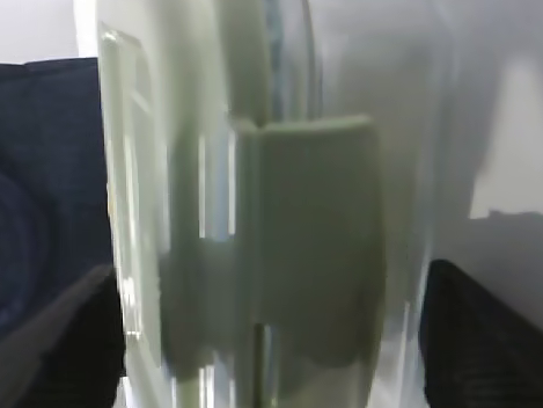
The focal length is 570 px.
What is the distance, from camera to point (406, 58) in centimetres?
13.1

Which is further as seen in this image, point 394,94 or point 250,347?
point 394,94

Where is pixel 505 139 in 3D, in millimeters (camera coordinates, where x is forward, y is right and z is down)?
(108, 45, -12)

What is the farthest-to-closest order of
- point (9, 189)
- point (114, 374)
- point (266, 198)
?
point (9, 189) → point (114, 374) → point (266, 198)

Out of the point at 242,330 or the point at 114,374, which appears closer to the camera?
the point at 242,330

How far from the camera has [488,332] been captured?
90 mm

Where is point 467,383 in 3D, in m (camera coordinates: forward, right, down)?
(0.097, 0.033, 0.030)

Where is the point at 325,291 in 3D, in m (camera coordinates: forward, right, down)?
(0.088, 0.008, 0.013)

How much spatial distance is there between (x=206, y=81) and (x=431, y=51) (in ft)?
0.21

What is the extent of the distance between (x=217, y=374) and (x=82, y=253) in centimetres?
31.1

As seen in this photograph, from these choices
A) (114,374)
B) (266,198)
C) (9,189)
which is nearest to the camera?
(266,198)

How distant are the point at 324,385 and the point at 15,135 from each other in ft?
1.17

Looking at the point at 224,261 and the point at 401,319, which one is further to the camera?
the point at 401,319

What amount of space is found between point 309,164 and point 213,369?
3.7 cm

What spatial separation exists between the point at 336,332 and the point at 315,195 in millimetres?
24

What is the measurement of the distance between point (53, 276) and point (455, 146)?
1.034 ft

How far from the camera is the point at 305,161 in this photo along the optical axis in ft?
0.26

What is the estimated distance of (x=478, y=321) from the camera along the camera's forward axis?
3.65 inches

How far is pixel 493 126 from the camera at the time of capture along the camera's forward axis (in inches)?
4.36

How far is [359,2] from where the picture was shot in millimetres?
146

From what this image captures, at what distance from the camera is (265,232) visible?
0.267 feet

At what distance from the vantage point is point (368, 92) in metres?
0.15

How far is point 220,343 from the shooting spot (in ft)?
0.29
